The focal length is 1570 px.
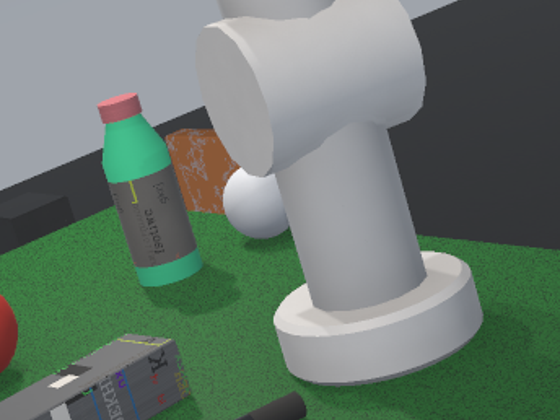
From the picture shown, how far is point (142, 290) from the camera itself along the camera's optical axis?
44.34 inches

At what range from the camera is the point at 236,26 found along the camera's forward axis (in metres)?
0.812

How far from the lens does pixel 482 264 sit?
97.6 cm

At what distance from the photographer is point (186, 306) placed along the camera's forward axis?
3.477 ft

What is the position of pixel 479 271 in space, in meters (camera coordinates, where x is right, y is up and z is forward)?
(0.121, -0.037, 0.966)

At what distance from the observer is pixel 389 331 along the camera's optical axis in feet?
2.715

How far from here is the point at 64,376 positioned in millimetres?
877

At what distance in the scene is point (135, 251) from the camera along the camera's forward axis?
1.125 meters

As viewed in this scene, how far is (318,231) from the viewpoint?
2.766ft

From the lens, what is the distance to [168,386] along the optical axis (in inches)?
34.87

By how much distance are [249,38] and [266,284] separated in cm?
29.2

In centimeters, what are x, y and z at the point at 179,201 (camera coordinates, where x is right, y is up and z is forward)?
(-7.2, 0.6, 112.5)

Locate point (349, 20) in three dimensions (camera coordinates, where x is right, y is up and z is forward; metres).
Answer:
(0.036, 0.098, 0.818)

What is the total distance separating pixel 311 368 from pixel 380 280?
2.36 inches

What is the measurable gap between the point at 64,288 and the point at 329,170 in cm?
41.5
